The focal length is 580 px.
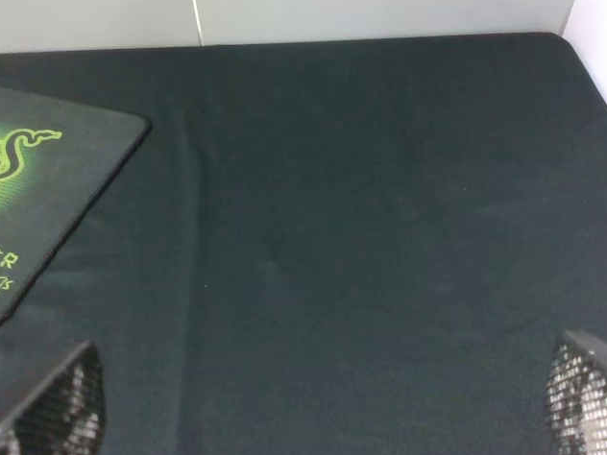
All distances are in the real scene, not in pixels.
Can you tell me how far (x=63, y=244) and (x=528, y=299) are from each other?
14.03 inches

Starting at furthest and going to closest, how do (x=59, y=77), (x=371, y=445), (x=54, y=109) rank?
(x=59, y=77), (x=54, y=109), (x=371, y=445)

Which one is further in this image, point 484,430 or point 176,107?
point 176,107

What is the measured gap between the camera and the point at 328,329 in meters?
0.405

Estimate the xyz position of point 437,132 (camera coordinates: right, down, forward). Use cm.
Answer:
(12.4, -8.7, 53.7)

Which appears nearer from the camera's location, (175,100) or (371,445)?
(371,445)

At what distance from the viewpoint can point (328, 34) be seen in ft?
2.112

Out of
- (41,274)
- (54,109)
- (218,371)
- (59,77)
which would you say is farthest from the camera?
(59,77)

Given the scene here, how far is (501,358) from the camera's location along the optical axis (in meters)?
0.386

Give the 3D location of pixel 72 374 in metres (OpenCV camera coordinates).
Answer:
(-0.044, 0.028, 0.112)

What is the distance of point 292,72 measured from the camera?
1.992 ft

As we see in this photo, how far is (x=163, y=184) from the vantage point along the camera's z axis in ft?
1.652

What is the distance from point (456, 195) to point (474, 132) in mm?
83

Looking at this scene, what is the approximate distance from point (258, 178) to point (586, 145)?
0.955 feet

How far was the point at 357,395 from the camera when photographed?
1.224ft

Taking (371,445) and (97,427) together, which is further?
(371,445)

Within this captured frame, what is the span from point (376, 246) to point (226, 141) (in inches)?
7.16

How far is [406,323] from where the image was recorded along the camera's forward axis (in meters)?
0.406

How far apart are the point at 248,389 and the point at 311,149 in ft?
0.773

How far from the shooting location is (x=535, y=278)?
42.7 cm

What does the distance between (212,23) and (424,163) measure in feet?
0.950

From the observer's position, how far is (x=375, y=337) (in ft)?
1.311

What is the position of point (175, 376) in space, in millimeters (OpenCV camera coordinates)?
(-85, 99, 386)
